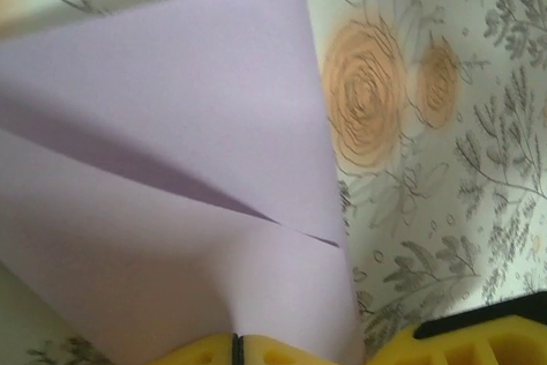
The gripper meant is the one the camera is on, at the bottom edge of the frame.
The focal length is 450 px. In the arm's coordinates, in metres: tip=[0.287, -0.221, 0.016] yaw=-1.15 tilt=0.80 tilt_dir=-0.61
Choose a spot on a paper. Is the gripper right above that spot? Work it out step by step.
Paper: pixel (156, 179)
Going straight down, the gripper lands at: (227, 350)
Offset right in the picture ≈ -0.020 m
Offset up in the picture ≈ 0.037 m
Picture right, in the arm's axes = (cos(yaw), sin(yaw)) = (cos(-1.15), sin(-1.15)) = (0.408, -0.913)
Picture up, in the arm's axes = (-sin(yaw), cos(yaw)) = (0.913, 0.408)
Move = offset right · picture right + offset up · picture up = -0.020 · (0.408, -0.913) + 0.037 · (0.913, 0.408) = (0.026, 0.033) m
Goal = tip + move = (0.287, -0.221) + (0.026, 0.033) = (0.313, -0.188) m
Distance to move = √(0.026² + 0.033²) = 0.042 m
Lined up (within 0.02 m)? 0.042 ≥ 0.02, so no
